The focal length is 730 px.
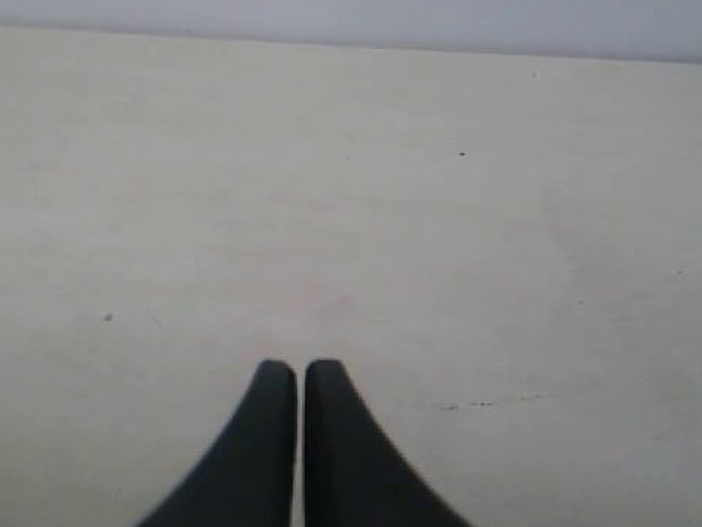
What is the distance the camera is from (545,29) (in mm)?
643

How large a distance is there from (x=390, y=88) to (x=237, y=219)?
0.690 feet

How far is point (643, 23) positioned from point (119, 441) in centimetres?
55.3

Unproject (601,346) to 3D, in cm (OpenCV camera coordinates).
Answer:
(12.4, 4.1, 37.8)

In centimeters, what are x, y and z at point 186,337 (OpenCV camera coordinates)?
(-8.2, 3.7, 36.4)

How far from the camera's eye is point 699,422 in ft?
1.14

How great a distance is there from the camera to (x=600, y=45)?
2.143 feet

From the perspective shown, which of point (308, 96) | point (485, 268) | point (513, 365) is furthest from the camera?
point (308, 96)

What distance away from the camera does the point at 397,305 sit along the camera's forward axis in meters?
0.39

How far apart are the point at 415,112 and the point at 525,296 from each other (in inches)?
8.16

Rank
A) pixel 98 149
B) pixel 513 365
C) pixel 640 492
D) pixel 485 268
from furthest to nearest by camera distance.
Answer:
pixel 98 149 > pixel 485 268 > pixel 513 365 > pixel 640 492

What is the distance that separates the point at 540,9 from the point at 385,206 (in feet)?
0.95

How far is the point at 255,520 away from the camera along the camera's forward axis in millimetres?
73

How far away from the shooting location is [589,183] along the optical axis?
19.30 inches

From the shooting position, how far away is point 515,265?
0.42 metres

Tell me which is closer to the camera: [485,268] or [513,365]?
[513,365]

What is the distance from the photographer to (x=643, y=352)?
377 millimetres

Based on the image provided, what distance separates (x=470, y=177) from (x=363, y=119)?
10.3 centimetres

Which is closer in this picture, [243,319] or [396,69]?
[243,319]

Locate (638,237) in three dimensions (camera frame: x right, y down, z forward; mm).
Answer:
(170, -16, 448)

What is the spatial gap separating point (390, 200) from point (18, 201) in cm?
23.0

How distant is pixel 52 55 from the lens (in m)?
0.61
